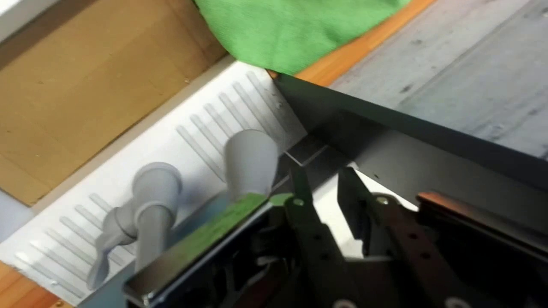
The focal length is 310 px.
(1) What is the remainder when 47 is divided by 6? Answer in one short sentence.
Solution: The remainder is 5.
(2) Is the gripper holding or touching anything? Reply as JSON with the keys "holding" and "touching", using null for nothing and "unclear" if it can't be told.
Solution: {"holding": "unclear", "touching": "unclear"}
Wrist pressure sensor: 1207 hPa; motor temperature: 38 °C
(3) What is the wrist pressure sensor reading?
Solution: 1207 hPa
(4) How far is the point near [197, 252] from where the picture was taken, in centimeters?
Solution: 9.5 cm
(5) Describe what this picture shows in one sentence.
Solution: A close, tilted view from a gripper shows a toy-like sink area with a grey faucet on a white ribbed ledge, next to a cardboard surface and a cloth.
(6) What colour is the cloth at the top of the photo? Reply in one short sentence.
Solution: The cloth is bright green.
